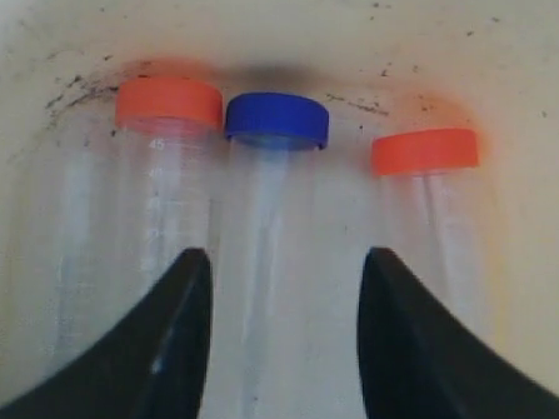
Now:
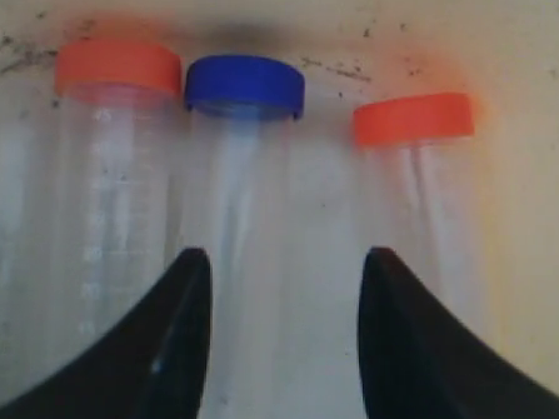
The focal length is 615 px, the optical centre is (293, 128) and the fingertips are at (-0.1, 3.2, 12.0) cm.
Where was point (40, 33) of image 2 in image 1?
[104, 72]
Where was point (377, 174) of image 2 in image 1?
[392, 200]
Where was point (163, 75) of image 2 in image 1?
[206, 110]
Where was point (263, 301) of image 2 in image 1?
[291, 312]
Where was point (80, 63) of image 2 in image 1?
[137, 99]
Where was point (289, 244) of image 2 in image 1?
[314, 262]
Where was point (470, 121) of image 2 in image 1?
[475, 154]
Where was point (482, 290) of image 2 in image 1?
[485, 304]
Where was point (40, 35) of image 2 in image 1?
[104, 74]
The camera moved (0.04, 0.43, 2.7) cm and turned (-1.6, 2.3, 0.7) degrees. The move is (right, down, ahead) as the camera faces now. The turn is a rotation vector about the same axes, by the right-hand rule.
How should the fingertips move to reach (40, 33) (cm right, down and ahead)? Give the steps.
Same point in image 1: (104, 72)
Lens distortion: small
With the camera's turn undone = (104, 72) rotated by (1.6, -2.3, -0.7) degrees = (75, 56)
Shift in x = 75 - 40 = 35 px
Pixels from centre = 75 - 293 = -218 px
Depth = (focal length · move right - pixels from centre · move ahead) / shift = (615 · 0.04 - (-218) · 2.7) / 35 = (24.6 - (-588.6)) / 35 = 613.2 / 35 = 17.5 cm
Right of the camera = (x - centre x) · depth / focal length = (40 - 293) · 17.5 / 615 = -7.2 cm
Down from the camera = (y - centre y) · depth / focal length = (33 - 128) · 17.5 / 615 = -2.7 cm
Offset = (right, down, depth) - fingertips = (-7.2, -2.7, 17.5) - (-0.1, 3.2, 12.0) = (-7.1, -5.9, 5.5) cm
Between the fingers? no
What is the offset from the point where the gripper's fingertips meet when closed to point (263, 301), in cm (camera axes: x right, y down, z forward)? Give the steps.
Same point in image 1: (291, 312)
Lens distortion: small
With the camera's turn undone = (291, 312) rotated by (1.6, -2.3, -0.7) degrees = (269, 294)
Shift in y = 294 - 301 = -7 px, too small to triangulate
Depth ≈ 18.0 cm
Right of the camera = (x - centre x) · depth / focal length = (263 - 293) · 18.0 / 615 = -0.9 cm
Down from the camera = (y - centre y) · depth / focal length = (301 - 128) · 18.0 / 615 = 5.1 cm
Offset = (right, down, depth) - fingertips = (-0.9, 5.1, 18.0) - (-0.1, 3.2, 12.0) = (-0.8, 1.9, 6.0) cm
Between the fingers? no
